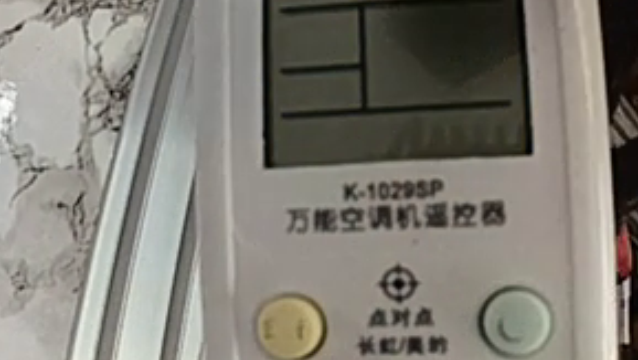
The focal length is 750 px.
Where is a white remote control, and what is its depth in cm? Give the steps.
Location: (405, 193)
Edges: (201, 268), (611, 256)
Apparent size = √((611 − 201)² + (268 − 256)²) = 410 px
Actual size ≈ 4.6 cm
Distance = focal length × actual size / apparent size = 750 × 4.6 / 410 = 8.4 cm
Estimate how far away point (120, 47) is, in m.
0.280
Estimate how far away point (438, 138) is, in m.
0.082
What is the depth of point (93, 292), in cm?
24.7
